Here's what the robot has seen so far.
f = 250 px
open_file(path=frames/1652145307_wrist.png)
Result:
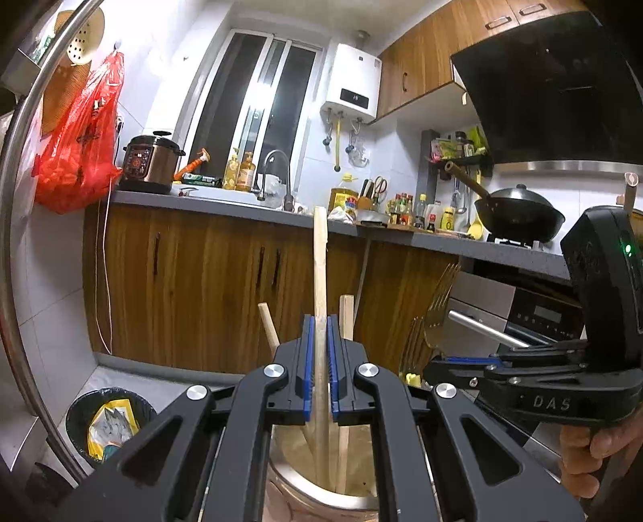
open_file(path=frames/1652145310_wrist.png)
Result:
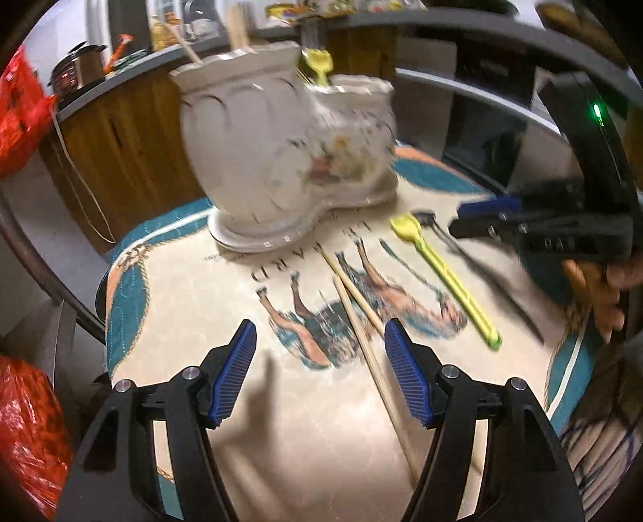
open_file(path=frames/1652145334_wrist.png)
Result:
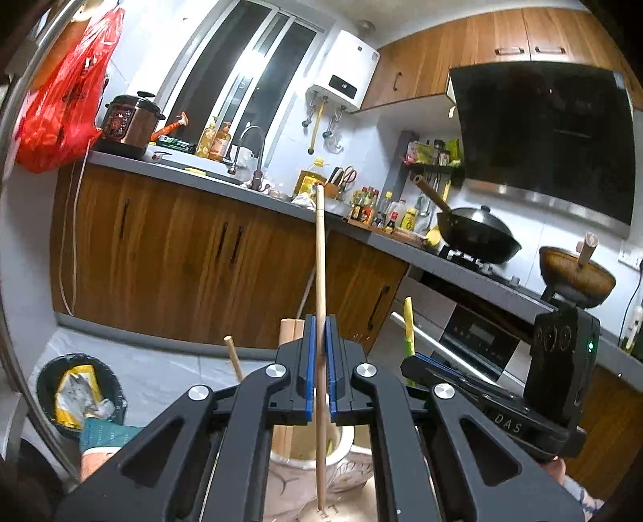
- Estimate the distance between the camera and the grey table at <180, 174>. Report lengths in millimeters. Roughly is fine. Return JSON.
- {"value_mm": 730}
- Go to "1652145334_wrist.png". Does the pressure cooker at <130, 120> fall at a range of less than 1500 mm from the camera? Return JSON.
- {"value": true}
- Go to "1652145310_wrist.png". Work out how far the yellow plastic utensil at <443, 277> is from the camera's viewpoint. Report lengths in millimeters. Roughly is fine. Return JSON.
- {"value_mm": 169}
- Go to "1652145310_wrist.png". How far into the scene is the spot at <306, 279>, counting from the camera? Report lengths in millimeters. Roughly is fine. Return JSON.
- {"value_mm": 179}
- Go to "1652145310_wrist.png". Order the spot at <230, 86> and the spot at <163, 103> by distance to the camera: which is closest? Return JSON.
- {"value": "spot at <230, 86>"}
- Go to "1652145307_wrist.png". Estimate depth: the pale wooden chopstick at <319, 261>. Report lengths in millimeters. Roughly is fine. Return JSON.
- {"value_mm": 139}
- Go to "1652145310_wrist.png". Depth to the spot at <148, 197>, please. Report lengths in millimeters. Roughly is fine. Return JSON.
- {"value_mm": 847}
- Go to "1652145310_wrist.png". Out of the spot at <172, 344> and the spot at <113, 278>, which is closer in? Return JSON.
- {"value": "spot at <172, 344>"}
